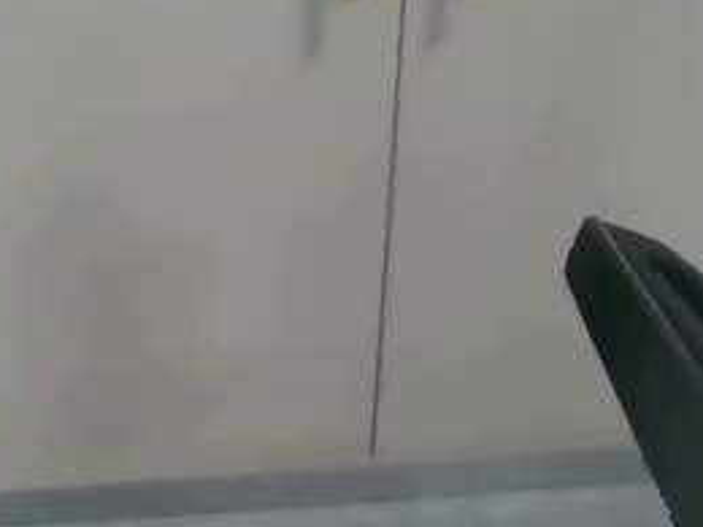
[request] I'd like the distance from the camera to the double cabinet doors at (404,120). Use a full sentence.
[reply] From the lens, the double cabinet doors at (404,120) is about 643 millimetres away.
[request] Is the point at (204,274) located more distant from the camera compared to the point at (171,39)? Return a boolean.
[reply] True
[request] What is the distance between the camera and the point at (671,28)? Use a full sentence.
[reply] Seen from the camera, the point at (671,28) lies at a depth of 657 millimetres.
[request] Find out if the point at (269,433) is farther than 1200 millimetres from the camera
Return a boolean.
[reply] False
